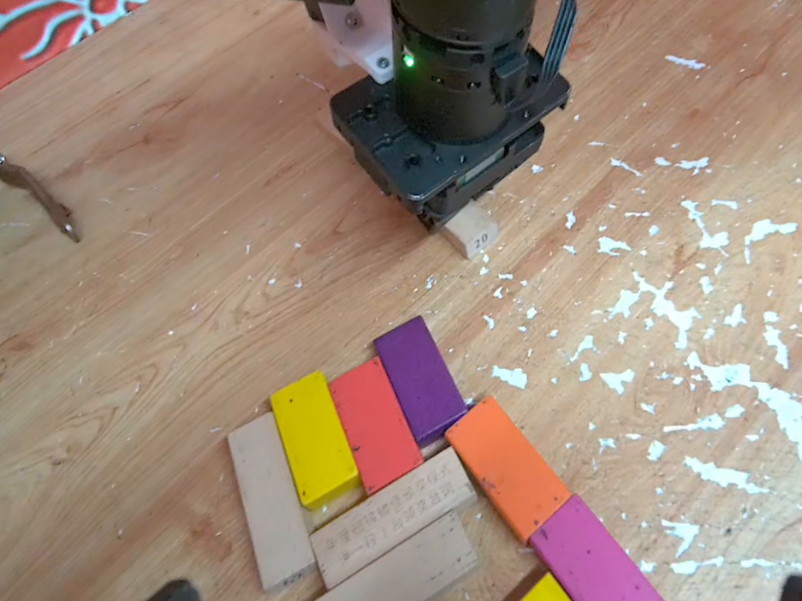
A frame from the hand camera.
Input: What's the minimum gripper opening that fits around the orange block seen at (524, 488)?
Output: Looks like 3.0 cm.
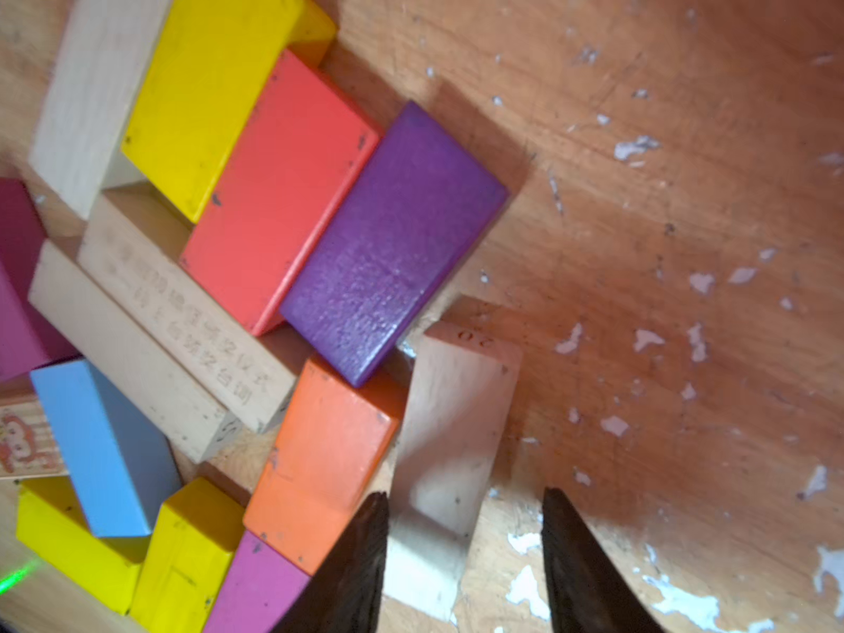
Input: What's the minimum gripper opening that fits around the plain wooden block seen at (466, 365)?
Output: Looks like 2.3 cm.
